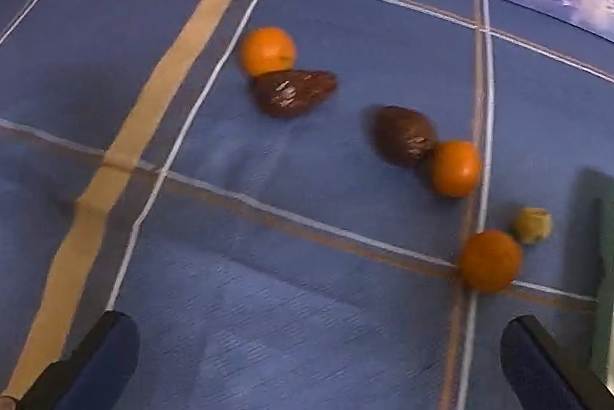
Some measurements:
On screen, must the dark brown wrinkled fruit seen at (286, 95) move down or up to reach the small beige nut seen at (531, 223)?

down

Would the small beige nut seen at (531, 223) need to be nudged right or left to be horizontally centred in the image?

left

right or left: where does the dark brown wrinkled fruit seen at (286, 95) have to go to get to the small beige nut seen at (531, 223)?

right

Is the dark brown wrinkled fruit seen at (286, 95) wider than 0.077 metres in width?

no

